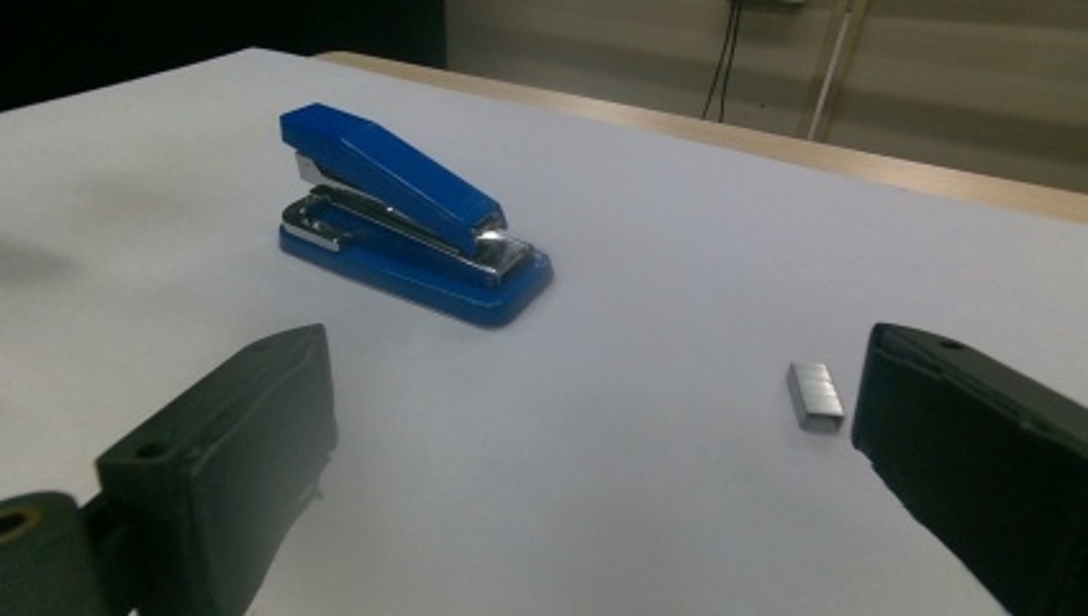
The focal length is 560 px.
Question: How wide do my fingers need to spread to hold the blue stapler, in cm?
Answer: 5.8

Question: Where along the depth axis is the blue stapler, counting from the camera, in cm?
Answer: 24.4

